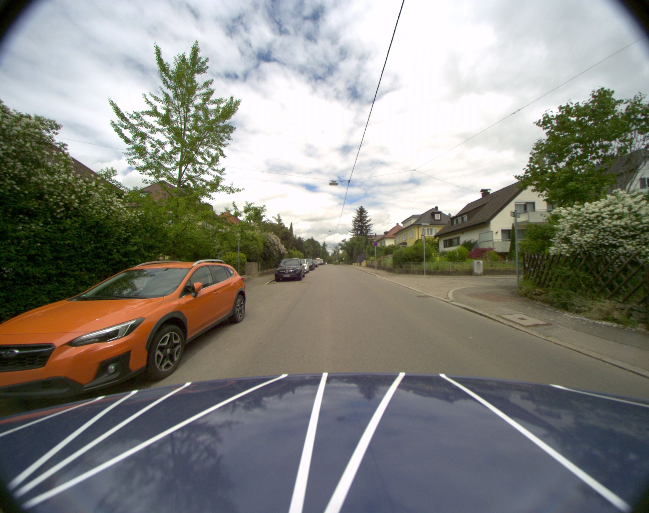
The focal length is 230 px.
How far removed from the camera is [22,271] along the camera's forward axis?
173 inches

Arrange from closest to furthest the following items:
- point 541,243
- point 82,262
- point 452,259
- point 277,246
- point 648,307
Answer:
point 648,307
point 82,262
point 541,243
point 452,259
point 277,246

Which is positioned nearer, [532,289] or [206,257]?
[532,289]

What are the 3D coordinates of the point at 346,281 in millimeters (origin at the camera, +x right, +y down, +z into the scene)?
(1504, 1652, 16771)

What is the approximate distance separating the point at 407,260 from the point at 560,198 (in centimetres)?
1263

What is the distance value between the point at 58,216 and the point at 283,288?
364 inches

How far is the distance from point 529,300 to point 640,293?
8.75 feet

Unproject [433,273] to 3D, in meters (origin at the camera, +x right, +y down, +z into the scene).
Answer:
(8.24, 1.13, 17.52)

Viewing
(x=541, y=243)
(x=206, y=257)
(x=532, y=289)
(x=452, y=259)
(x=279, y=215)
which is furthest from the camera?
(x=279, y=215)

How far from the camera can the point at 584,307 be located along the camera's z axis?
5.18 metres

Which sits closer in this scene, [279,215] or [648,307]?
[648,307]

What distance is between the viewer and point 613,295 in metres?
4.70

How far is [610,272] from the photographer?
487 centimetres

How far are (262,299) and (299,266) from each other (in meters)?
7.47

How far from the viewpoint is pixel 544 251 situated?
788cm

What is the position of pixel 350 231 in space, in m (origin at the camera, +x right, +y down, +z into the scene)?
(8.45, -9.30, 77.68)

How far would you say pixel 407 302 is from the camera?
8970 millimetres

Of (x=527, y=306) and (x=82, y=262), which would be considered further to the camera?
(x=527, y=306)

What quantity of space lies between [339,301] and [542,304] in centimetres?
618

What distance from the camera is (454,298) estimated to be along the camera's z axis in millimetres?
9037

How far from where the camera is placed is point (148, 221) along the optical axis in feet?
23.8

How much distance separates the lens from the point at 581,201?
21.9ft

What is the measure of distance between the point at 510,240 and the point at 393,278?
565 inches
